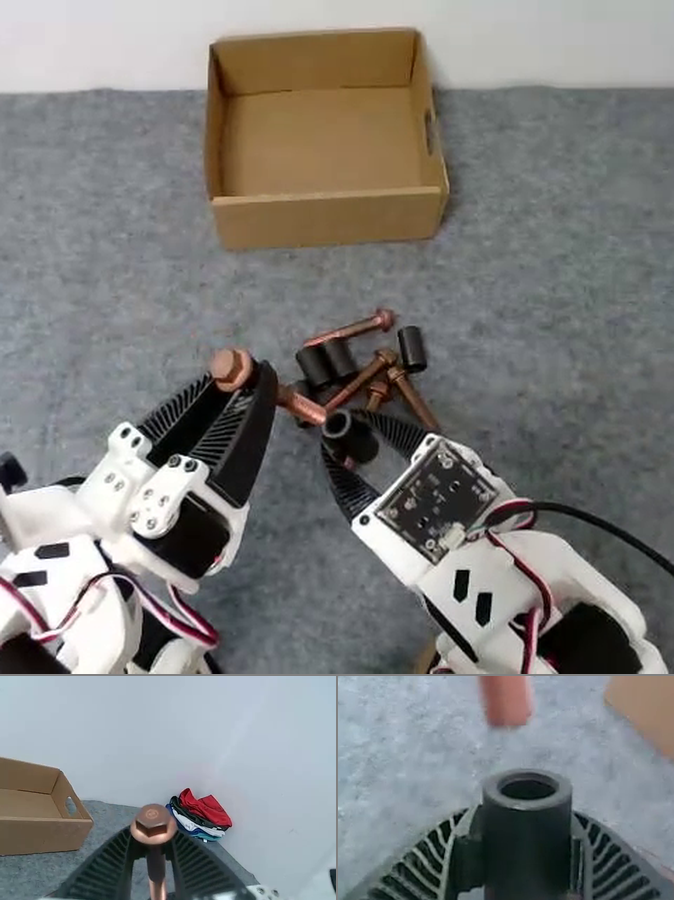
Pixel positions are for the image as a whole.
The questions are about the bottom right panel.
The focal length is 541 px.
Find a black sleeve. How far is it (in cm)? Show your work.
Pixel: (524, 852)
Edge pixels: (480, 857), (569, 862)
Size in the image = sqrt((569 - 480)**2 + (862 - 857)**2) = 89 px
Actual size ~ 2.0 cm
Depth = focal length * actual size / size in the image = 541 * 2.0 / 89 = 12.2 cm
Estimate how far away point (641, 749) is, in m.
0.384
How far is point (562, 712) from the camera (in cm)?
38.6
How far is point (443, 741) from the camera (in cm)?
33.7
